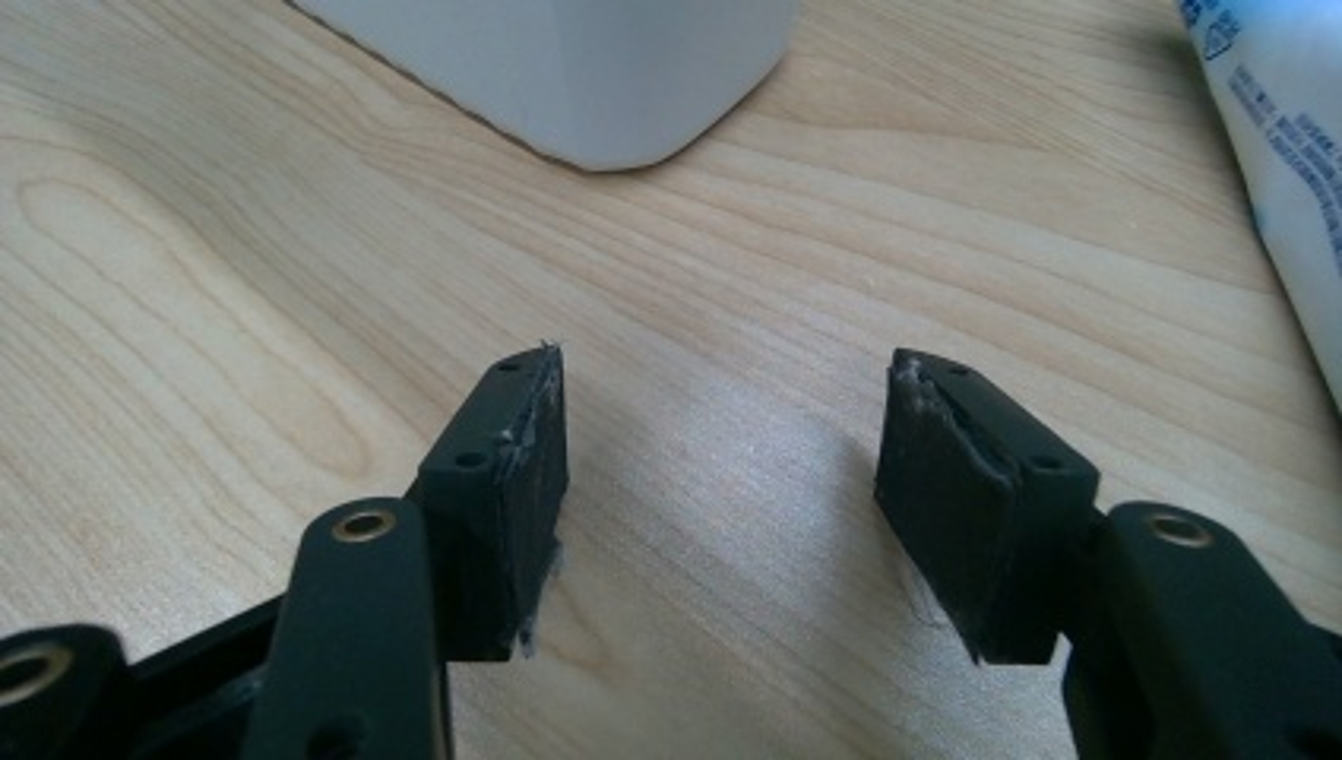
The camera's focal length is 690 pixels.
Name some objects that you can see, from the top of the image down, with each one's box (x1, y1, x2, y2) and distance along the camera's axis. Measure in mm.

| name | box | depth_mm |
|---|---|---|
| white plastic container | [298, 0, 798, 171] | 118 |
| white blue plastic package | [1177, 0, 1342, 408] | 127 |

